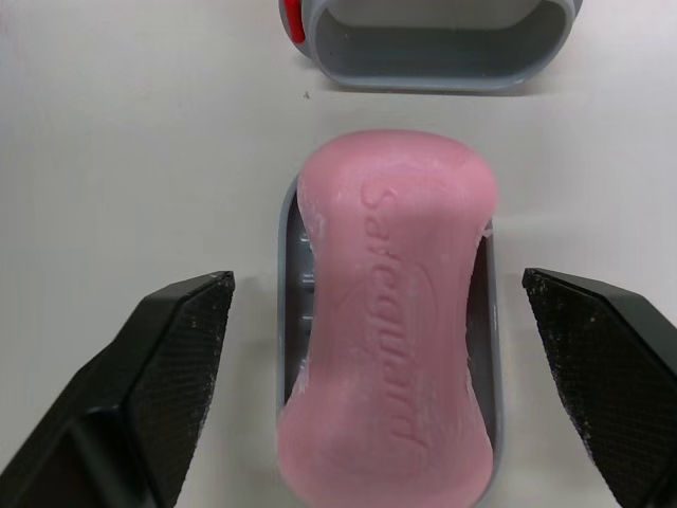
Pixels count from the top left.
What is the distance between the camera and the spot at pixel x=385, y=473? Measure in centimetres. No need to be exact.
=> 8 cm
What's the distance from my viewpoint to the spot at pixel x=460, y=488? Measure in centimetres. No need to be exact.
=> 8 cm
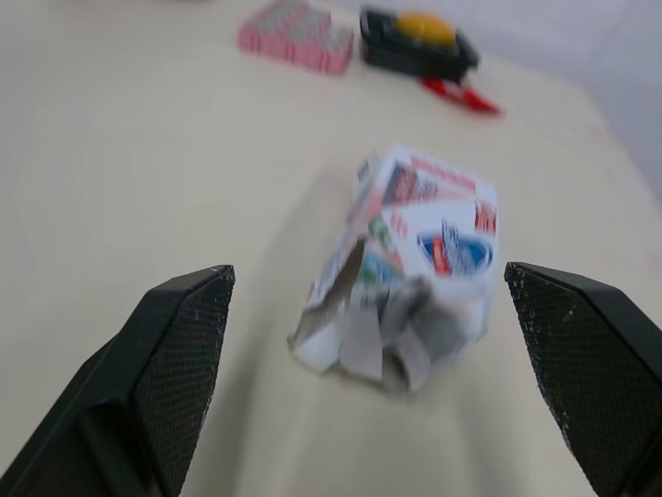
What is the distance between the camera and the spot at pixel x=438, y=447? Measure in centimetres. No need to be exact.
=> 12 cm
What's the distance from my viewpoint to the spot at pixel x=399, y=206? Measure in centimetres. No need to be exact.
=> 15 cm
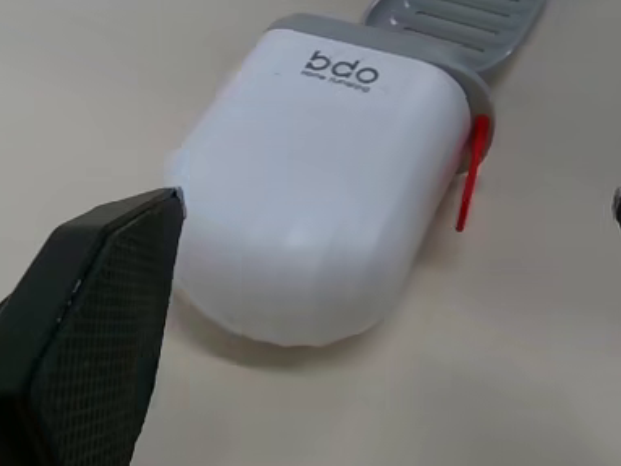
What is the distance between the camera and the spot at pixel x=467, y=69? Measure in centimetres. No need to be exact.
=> 16 cm
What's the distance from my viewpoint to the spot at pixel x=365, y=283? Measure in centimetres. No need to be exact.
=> 14 cm
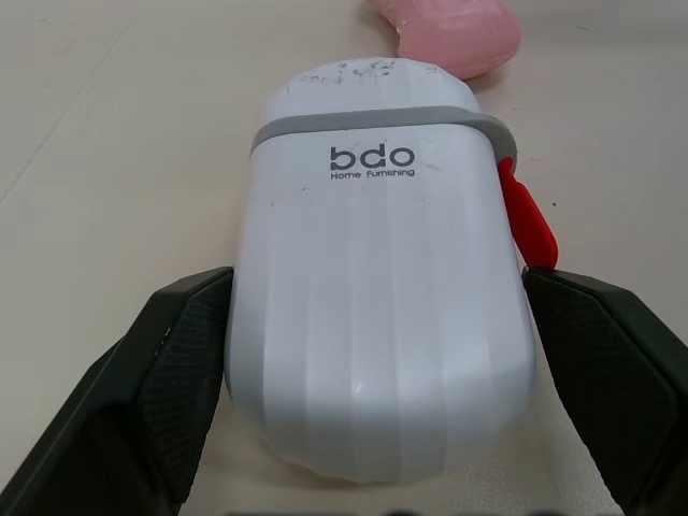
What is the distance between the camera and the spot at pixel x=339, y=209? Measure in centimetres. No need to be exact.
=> 9 cm
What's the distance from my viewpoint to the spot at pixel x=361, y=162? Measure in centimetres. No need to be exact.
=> 10 cm
